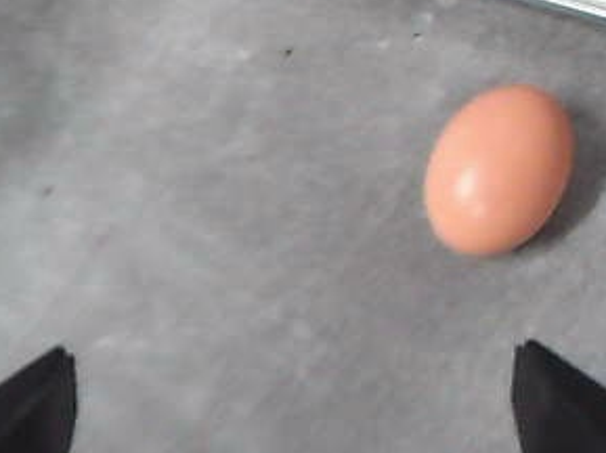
Please tell me the depth of the egg as seen from the camera.
Answer: 29.2 centimetres
Please tell me the depth of the grey table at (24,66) as seen from the camera.
Answer: 46.2 centimetres
How wide is the egg where the fingers would close on it?
Answer: 4.3 centimetres
